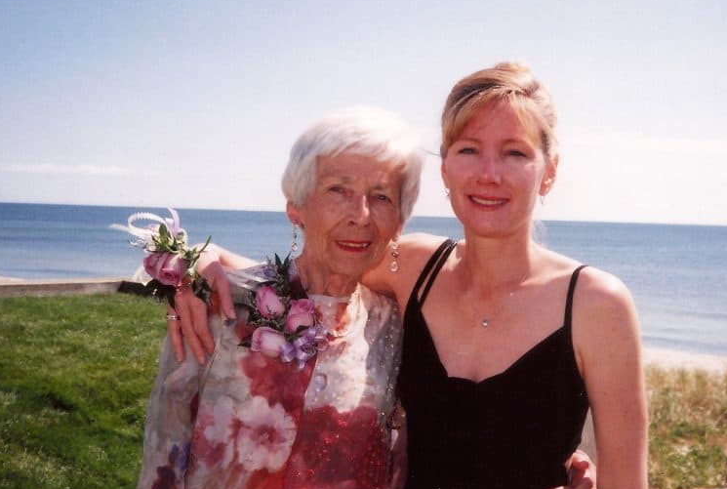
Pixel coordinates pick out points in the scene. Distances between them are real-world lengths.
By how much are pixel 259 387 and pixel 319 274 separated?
1.43ft

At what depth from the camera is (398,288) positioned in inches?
107

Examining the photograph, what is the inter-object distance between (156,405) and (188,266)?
45 cm

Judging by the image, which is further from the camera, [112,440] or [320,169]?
[112,440]

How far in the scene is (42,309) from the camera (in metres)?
8.49

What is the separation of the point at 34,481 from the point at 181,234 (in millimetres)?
3230

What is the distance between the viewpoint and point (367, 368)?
2.45m

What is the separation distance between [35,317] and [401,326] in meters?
6.48

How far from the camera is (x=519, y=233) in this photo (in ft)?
8.11

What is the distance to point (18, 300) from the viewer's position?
9.05m

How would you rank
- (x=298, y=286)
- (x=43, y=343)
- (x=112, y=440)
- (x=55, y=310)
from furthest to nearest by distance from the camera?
(x=55, y=310)
(x=43, y=343)
(x=112, y=440)
(x=298, y=286)

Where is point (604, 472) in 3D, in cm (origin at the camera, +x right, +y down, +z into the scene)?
(69, 66, 215)

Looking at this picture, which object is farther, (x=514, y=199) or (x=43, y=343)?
(x=43, y=343)

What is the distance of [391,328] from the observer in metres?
2.60

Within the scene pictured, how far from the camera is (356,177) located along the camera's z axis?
7.91ft

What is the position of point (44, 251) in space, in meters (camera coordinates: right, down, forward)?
(-21.22, 0.47, 52.26)

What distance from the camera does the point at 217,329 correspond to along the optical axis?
8.10ft

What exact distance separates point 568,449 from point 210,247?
1.38 meters

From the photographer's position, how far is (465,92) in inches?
93.6

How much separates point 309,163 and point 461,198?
485 millimetres

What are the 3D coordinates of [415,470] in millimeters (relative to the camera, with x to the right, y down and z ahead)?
(162, 708, 2376)

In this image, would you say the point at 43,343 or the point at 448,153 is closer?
the point at 448,153

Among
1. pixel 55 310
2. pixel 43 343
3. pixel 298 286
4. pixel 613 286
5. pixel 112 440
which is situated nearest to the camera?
pixel 613 286
